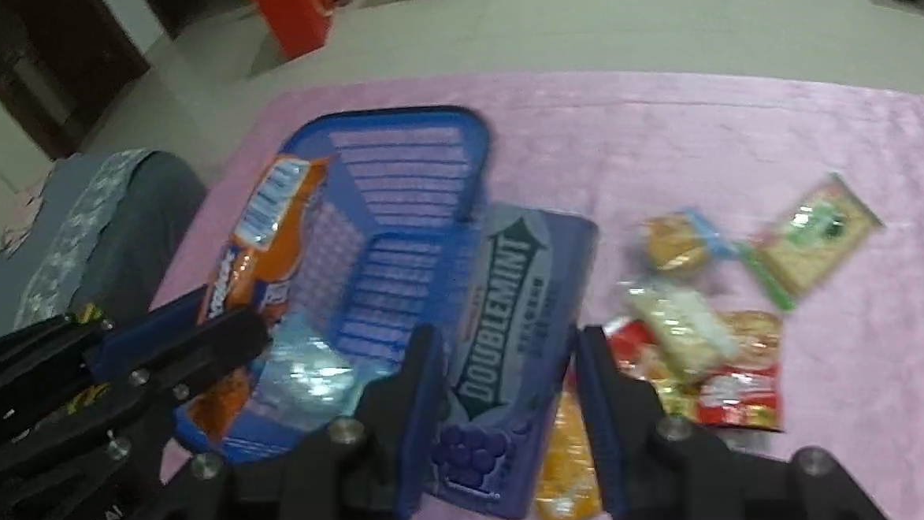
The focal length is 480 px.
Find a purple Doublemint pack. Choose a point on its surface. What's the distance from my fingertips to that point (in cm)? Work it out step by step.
Where the fingertips would meet: pixel (511, 346), depth ≈ 12.9 cm
Purple Doublemint pack: pixel (512, 345), depth ≈ 11.5 cm
Forward = object depth − fingertip depth = 11.5 − 12.9 = -1.4 cm
Right of the fingertips ≈ 0.0 cm
Down from the fingertips ≈ -0.4 cm
Straight-line distance = √(forward² + right² + down²) = √((-1.4)² + 0.0² + (-0.4)²) = 1.5 cm
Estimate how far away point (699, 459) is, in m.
0.068
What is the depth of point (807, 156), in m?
0.380
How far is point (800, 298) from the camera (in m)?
0.310
